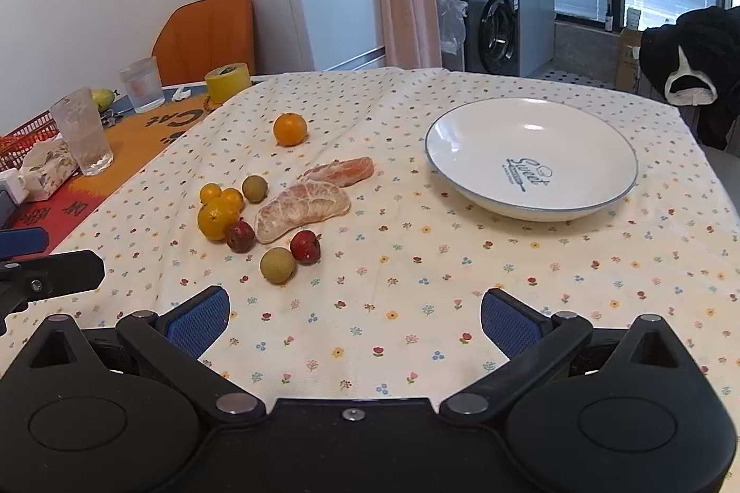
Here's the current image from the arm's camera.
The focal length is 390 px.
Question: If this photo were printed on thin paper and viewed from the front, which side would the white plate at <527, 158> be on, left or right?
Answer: right

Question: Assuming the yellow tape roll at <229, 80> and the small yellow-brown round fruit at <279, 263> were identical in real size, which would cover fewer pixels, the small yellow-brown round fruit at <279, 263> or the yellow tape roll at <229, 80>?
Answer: the yellow tape roll

